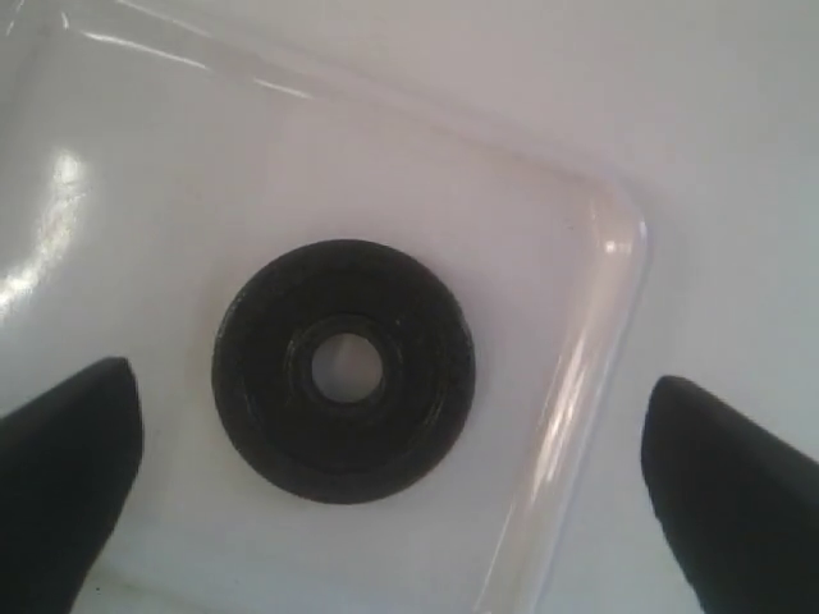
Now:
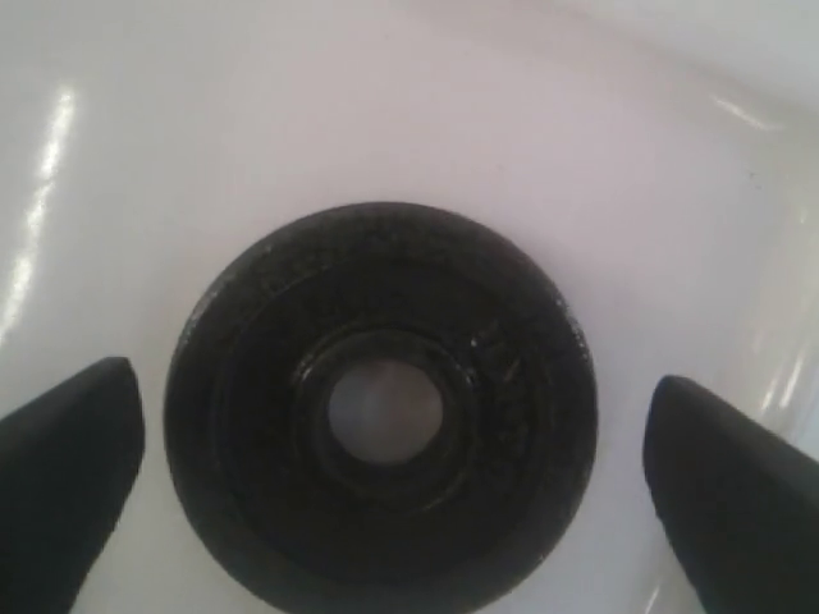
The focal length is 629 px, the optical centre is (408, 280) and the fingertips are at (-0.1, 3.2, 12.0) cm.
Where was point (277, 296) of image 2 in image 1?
[280, 294]
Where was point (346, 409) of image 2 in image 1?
[322, 365]
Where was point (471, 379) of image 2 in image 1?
[397, 344]
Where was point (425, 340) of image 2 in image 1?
[369, 321]
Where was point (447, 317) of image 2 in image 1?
[385, 310]
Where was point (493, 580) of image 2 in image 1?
[412, 467]
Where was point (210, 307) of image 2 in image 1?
[241, 302]
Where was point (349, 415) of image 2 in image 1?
[325, 368]
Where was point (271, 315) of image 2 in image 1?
[282, 308]
